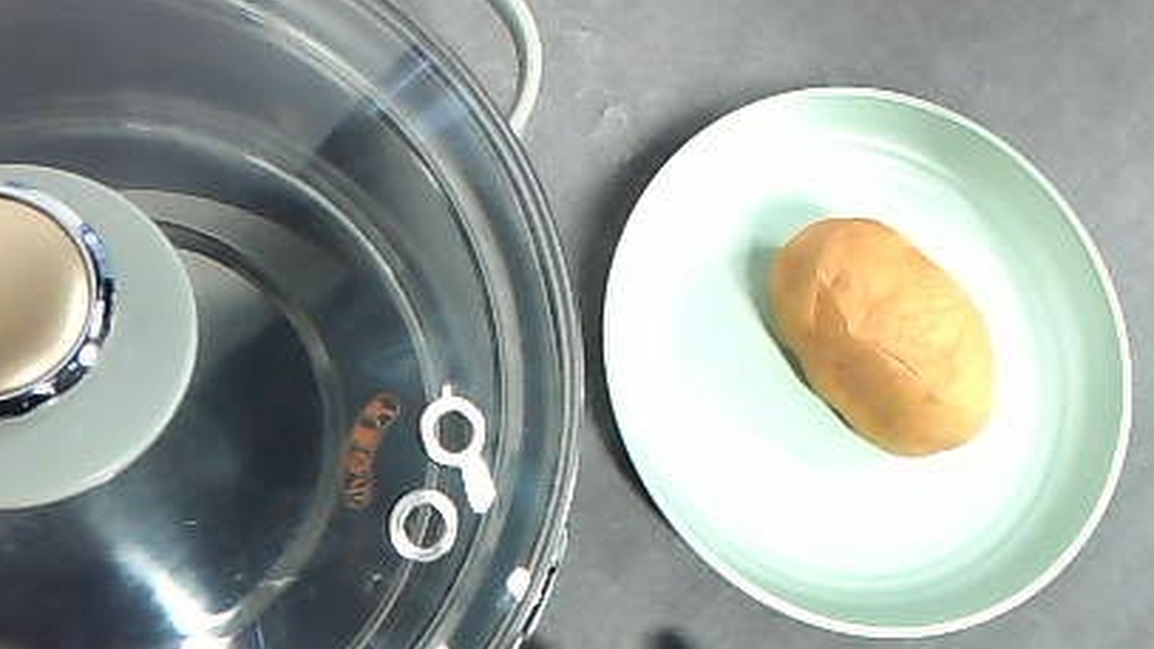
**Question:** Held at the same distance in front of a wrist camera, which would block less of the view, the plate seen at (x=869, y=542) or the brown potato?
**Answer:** the brown potato

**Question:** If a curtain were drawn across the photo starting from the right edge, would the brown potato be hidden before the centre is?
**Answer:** yes

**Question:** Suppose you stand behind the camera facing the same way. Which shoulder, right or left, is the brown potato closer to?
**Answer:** right

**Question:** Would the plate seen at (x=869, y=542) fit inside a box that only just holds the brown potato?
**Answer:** no

